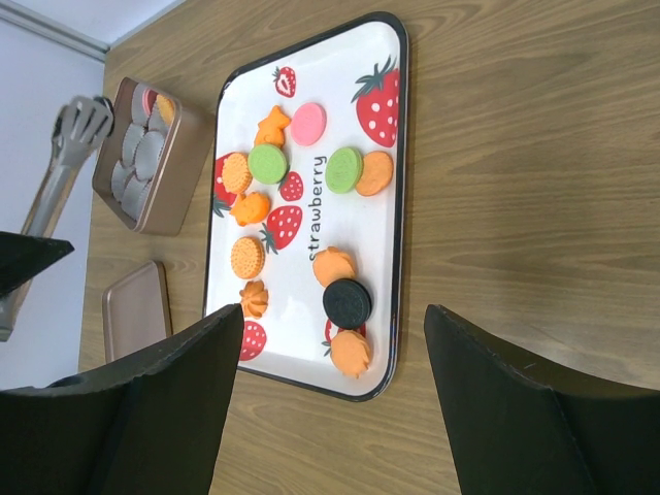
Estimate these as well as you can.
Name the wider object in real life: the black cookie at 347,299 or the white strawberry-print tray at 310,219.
white strawberry-print tray

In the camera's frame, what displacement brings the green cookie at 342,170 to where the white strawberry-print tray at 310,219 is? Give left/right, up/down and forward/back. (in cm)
left by 3.2, down by 4.3, forward by 3.4

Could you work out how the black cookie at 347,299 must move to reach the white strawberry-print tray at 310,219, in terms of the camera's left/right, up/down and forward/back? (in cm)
left by 3.5, up by 7.5, forward by 6.0

